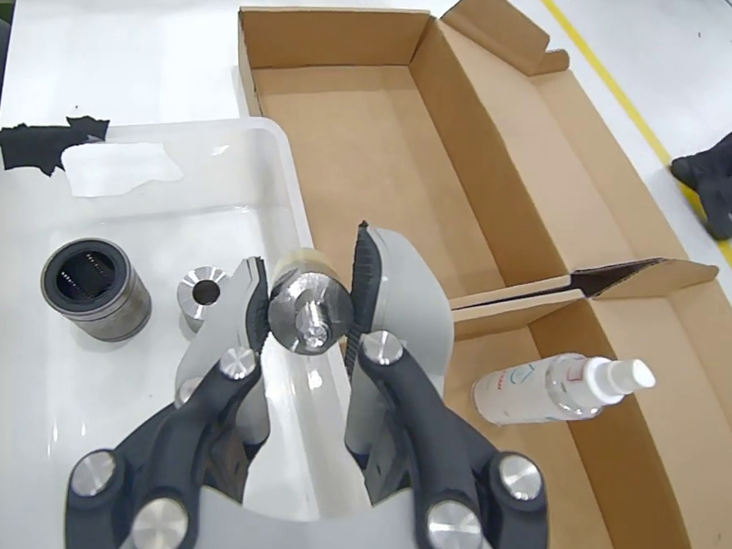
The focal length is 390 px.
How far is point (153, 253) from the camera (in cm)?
32.2
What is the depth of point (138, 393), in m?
0.278
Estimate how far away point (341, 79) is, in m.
0.443
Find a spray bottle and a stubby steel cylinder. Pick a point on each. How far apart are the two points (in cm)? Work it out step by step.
Spray bottle: at (560, 388), depth ≈ 23.0 cm
Stubby steel cylinder: at (304, 325), depth ≈ 11.3 cm
Offset across the image ≈ 16.0 cm
Depth offset = 23.0 − 11.3 = 11.7 cm
Total distance = √(offset across the image² + depth offset²) = √(16.0² + 11.7²) = 19.8 cm
